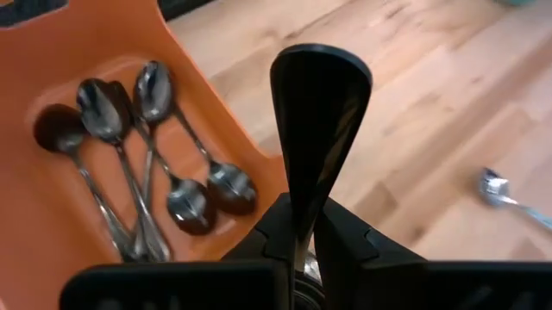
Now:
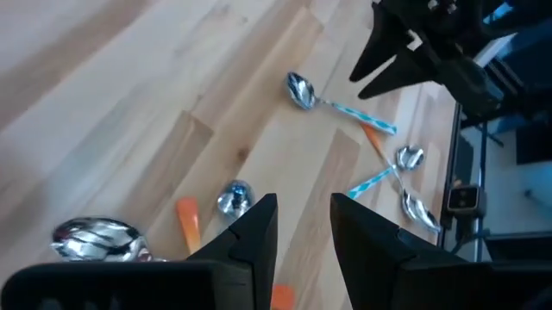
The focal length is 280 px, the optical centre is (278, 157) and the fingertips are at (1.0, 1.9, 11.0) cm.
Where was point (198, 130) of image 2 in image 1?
[386, 201]
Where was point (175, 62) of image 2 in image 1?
[382, 139]
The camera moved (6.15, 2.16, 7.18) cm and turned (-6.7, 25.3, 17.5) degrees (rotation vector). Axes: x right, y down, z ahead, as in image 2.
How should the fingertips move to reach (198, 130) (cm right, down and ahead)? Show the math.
Match in image 1: (386, 201)
Lens distortion: small
Corrected for the turn = (386, 201) rotated by (6.7, -25.3, -17.5) degrees = (261, 152)
Disparity in x = 261 - 198 = 63 px
Pixels from centre = 261 - 278 = -17 px
Depth = (focal length * move right - pixels from centre * move ahead) / disparity = (280 * 6.15 - (-17) * 7.18) / 63 = (1722 - (-122.06)) / 63 = 1844.06 / 63 = 29.3 cm
Right of the camera = (x - centre x) * depth / focal length = (198 - 278) * 29.3 / 280 = -8.4 cm
Down from the camera = (y - centre y) * depth / focal length = (130 - 157) * 29.3 / 280 = -2.8 cm
Offset = (right, down, depth) - fingertips = (-8.4, -2.8, 29.3) - (1.0, 1.9, 11.0) = (-9.4, -4.7, 18.3) cm
Between the fingers? no
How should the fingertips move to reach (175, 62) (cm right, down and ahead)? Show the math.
Match in image 1: (382, 139)
Lens distortion: small
Corrected for the turn = (382, 139) rotated by (6.7, -25.3, -17.5) degrees = (242, 97)
Disparity in x = 242 - 175 = 67 px
Pixels from centre = 242 - 278 = -36 px
Depth = (focal length * move right - pixels from centre * move ahead) / disparity = (280 * 6.15 - (-36) * 7.18) / 67 = (1722 - (-258.48)) / 67 = 1980.48 / 67 = 29.6 cm
Right of the camera: about -11.0 cm
Down from the camera: about -10.2 cm
Offset = (right, down, depth) - fingertips = (-11.0, -10.2, 29.6) - (1.0, 1.9, 11.0) = (-12.0, -12.1, 18.6) cm
Between the fingers? no
